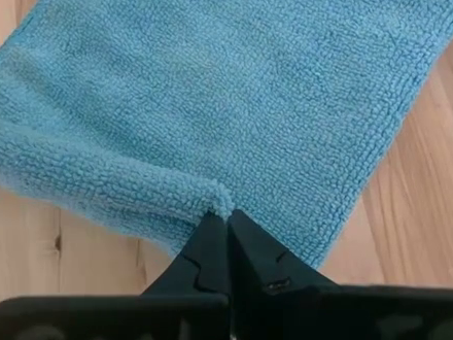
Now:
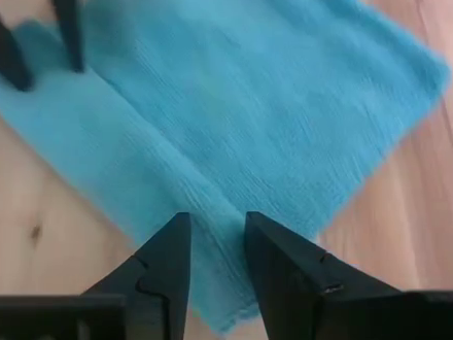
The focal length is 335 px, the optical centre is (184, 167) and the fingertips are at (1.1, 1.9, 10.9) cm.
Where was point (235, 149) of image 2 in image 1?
[245, 121]
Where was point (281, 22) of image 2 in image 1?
out of view
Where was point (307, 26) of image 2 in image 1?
out of view
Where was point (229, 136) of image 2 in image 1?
[236, 105]
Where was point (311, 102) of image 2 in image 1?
[320, 43]
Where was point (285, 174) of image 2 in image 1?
[309, 136]
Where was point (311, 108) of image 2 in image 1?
[322, 51]
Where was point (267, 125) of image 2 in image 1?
[275, 83]
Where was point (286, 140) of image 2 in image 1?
[302, 96]
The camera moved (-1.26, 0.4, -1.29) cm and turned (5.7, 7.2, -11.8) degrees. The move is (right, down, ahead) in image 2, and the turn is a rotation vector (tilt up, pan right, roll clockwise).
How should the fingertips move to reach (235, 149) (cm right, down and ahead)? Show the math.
In image 1: (245, 121)
Lens distortion: small
Without the rotation = (245, 121) rotated by (-5.7, -7.2, 11.8) degrees = (207, 164)
Disparity in x = 207 - 235 = -28 px
Pixels from centre = 207 - 184 = 23 px
Depth = (focal length * move right - pixels from centre * move ahead) / disparity = (335 * (-1.26) - 23 * (-1.29)) / (-28) = (-422.1 - (-29.67)) / (-28) = -392.43 / (-28) = 14.0 cm
Right of the camera = (x - centre x) * depth / focal length = (235 - 184) * 14.0 / 335 = 2.1 cm
Down from the camera = (y - centre y) * depth / focal length = (149 - 167) * 14.0 / 335 = -0.8 cm
Offset = (right, down, depth) - fingertips = (2.1, -0.8, 14.0) - (1.1, 1.9, 10.9) = (1.0, -2.7, 3.1) cm
Is that point where the fingertips would close? no
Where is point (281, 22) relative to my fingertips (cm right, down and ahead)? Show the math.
In image 1: out of view, so can't triangulate
Depth ~ 16.5 cm
Right of the camera = (x - centre x) * depth / focal length = (281 - 184) * 16.5 / 335 = 4.8 cm
Down from the camera = (y - centre y) * depth / focal length = (22 - 167) * 16.5 / 335 = -7.1 cm
Offset = (right, down, depth) - fingertips = (4.8, -7.1, 16.5) - (1.1, 1.9, 10.9) = (3.7, -9.0, 5.6) cm
Is that point where the fingertips would close? no
